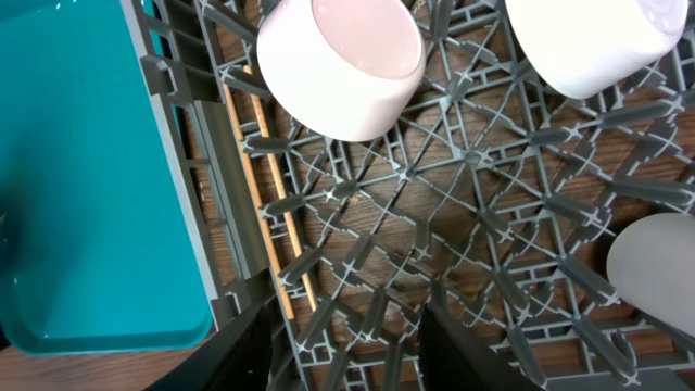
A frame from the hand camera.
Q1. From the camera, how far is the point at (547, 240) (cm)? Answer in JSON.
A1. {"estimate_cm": 29.8}

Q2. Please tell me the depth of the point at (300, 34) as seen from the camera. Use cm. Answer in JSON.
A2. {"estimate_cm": 20.7}

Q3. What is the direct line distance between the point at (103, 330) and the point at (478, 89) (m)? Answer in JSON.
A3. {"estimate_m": 0.490}

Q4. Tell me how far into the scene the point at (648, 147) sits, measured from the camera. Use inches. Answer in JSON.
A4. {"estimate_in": 10.4}

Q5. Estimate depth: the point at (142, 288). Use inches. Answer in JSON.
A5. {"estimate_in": 15.8}

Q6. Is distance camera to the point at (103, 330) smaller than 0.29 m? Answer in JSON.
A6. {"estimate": false}

